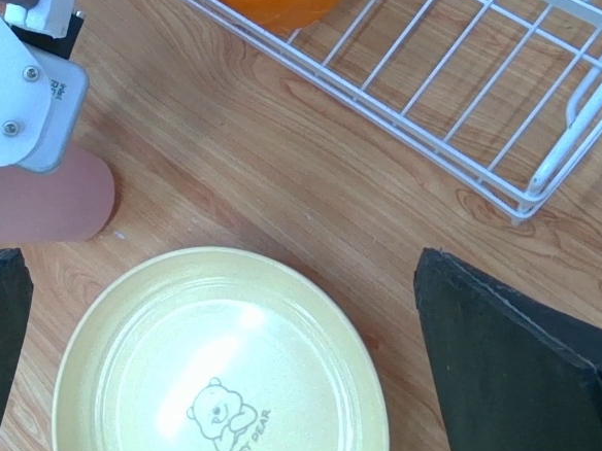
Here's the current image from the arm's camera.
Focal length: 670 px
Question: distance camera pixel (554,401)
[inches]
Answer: 3.6 in, roughly.

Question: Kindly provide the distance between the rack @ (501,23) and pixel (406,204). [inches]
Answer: Best guess: 4.7 in.

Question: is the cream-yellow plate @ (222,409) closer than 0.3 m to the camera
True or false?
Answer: false

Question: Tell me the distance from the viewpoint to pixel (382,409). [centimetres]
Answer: Maybe 34.6 cm.

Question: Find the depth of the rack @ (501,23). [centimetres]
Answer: Roughly 39.5 cm from the viewpoint.

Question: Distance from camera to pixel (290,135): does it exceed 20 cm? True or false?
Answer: true

